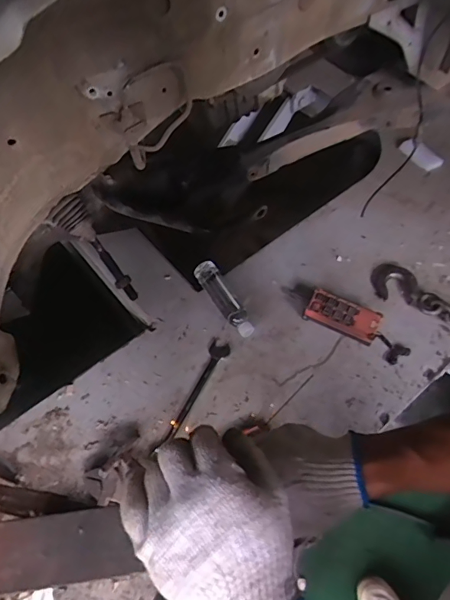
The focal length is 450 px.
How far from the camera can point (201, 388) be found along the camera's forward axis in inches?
39.21

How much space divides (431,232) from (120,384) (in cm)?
89.0

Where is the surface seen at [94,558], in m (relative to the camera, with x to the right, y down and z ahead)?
(-0.096, 0.190, 0.334)

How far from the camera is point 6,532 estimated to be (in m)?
0.333

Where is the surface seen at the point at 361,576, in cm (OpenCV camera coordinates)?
(37.2, 75.4, 124.4)

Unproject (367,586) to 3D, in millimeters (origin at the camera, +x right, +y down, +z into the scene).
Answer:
(384, 772, 1227)

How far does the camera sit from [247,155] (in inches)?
33.89

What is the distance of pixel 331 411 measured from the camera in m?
0.963

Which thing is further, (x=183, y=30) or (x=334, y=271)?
(x=334, y=271)

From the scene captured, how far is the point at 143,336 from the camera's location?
104.8 centimetres

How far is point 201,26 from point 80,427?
0.779 metres

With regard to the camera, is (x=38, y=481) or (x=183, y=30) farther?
(x=38, y=481)

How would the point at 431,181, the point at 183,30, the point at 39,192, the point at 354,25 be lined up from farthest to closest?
the point at 431,181 → the point at 354,25 → the point at 39,192 → the point at 183,30

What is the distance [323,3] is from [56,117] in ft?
1.341

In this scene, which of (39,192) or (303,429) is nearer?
(303,429)

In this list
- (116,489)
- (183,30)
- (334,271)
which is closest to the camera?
(183,30)

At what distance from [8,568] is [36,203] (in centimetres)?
43.0

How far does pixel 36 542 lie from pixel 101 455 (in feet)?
2.018

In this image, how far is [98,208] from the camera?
795mm

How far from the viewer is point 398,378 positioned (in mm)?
992

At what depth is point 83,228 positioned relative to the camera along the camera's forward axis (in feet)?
2.336

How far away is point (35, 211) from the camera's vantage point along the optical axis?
60.8 cm

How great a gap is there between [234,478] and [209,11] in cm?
49.5
